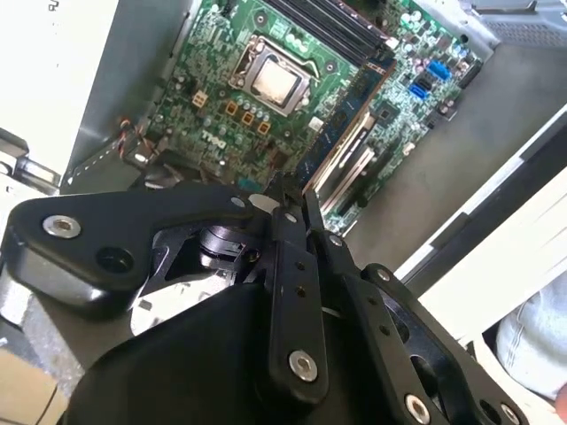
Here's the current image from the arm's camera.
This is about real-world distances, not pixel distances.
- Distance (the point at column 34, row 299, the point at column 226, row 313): 4 centimetres
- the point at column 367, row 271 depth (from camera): 11 centimetres
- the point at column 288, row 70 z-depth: 32 centimetres
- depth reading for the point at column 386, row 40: 30 centimetres
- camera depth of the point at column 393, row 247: 32 centimetres
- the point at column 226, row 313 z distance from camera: 8 centimetres
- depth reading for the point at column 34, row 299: 6 centimetres
